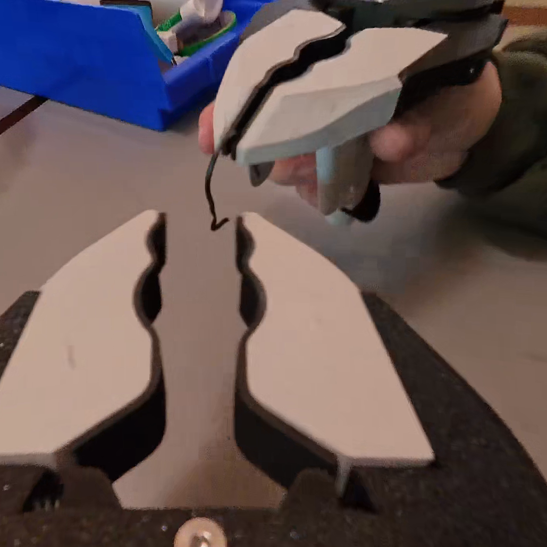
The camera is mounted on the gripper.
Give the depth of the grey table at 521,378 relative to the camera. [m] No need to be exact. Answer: It's roughly 0.22 metres from the lens.
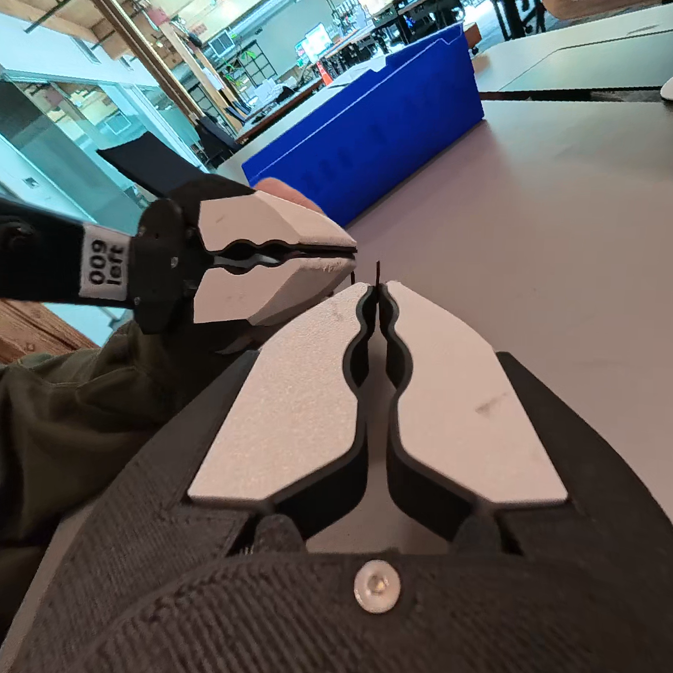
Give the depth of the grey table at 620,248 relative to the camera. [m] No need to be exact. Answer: It's roughly 0.20 metres from the lens.
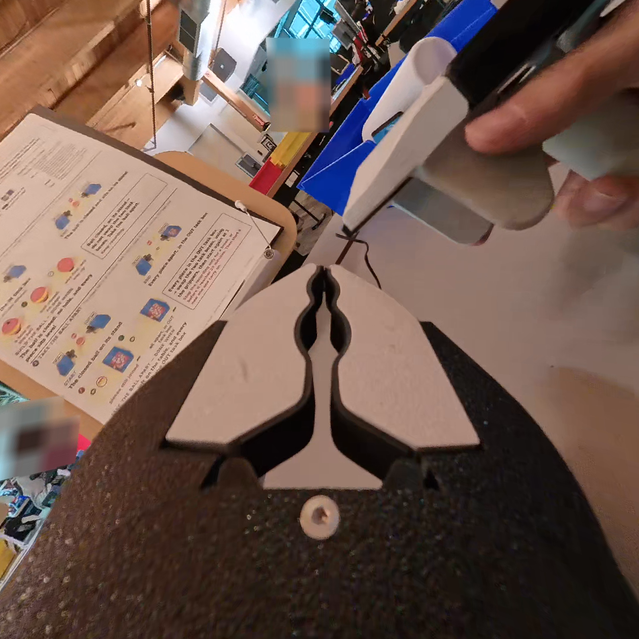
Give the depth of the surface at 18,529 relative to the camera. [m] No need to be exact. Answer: It's roughly 1.62 metres from the lens.
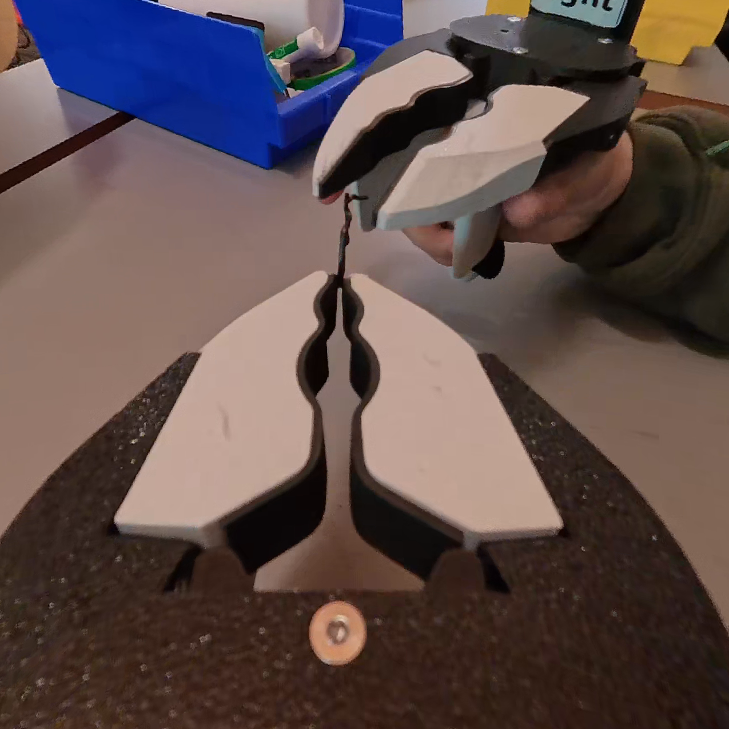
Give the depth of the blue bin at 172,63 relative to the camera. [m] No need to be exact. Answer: It's roughly 0.32 metres from the lens.
